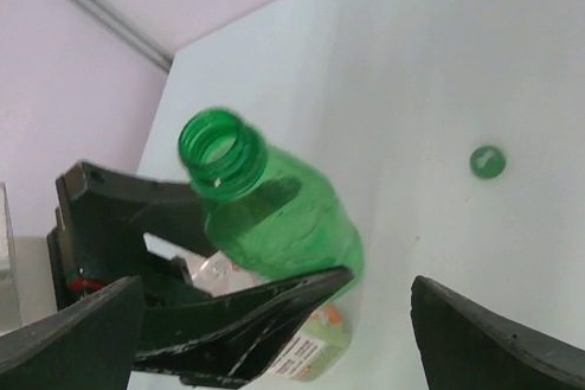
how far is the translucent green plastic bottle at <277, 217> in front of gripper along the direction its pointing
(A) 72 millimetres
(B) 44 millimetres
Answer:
B
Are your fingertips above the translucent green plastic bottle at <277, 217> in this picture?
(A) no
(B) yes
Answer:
A
